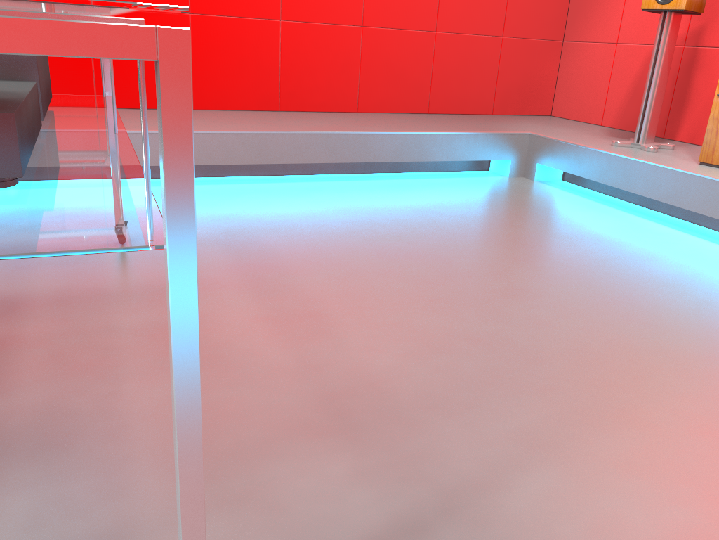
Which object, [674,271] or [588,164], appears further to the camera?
[588,164]

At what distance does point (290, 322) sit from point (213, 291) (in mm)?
287

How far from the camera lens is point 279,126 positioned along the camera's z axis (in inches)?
122

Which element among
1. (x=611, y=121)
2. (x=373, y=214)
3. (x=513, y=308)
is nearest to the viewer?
(x=513, y=308)

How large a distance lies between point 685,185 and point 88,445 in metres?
2.45

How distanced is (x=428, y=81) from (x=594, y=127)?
1.08m

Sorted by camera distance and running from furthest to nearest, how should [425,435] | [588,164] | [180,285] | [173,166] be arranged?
[588,164], [425,435], [180,285], [173,166]

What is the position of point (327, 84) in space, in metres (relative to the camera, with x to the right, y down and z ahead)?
(-0.19, -1.11, 3.74)

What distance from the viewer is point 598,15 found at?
3.96 m

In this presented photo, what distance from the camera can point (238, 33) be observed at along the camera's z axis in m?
3.45

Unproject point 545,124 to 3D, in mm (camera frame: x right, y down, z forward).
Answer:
(1159, -905, 3887)

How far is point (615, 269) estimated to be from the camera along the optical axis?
211 centimetres

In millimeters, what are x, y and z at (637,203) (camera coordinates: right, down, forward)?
(1366, -326, 3062)

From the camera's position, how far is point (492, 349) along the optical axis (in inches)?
58.7

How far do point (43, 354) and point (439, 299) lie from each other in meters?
1.01

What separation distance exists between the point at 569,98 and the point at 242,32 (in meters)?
2.24

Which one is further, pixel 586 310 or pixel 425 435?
pixel 586 310

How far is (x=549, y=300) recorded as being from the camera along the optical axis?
1810 mm

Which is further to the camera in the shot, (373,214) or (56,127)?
(373,214)

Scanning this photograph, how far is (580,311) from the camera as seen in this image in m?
1.74

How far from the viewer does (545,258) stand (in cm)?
218

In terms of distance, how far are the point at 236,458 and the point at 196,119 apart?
2.41 m

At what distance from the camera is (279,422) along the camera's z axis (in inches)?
45.6
